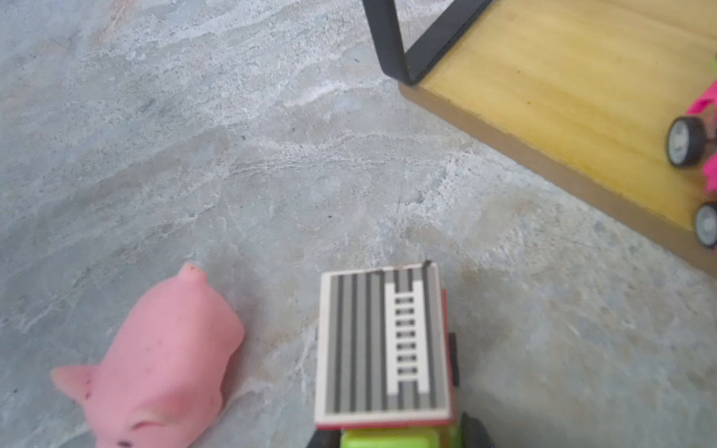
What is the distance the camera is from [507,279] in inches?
4.41

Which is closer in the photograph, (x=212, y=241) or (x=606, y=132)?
(x=606, y=132)

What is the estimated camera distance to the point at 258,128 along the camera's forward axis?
16.6cm

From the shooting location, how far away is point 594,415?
0.301 feet

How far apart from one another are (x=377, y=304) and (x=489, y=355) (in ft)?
0.144

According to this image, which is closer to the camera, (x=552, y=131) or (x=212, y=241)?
(x=552, y=131)

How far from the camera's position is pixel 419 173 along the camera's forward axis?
13.6 cm

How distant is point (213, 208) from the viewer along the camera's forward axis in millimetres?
154

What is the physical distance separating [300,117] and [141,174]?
0.070 m

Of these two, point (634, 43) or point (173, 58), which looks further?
point (173, 58)

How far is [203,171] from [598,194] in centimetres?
14.5

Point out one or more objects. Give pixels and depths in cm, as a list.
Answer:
- striped-roof toy truck (382, 345): 7.7 cm

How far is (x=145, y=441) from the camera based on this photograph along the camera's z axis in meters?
0.100

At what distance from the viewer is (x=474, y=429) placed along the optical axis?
8.3cm

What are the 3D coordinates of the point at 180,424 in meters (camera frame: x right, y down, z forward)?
(-0.044, 0.047, 0.104)

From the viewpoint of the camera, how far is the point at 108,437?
0.101m

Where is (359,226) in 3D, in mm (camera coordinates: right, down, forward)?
(1, 1, 134)

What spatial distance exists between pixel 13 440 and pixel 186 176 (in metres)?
0.095
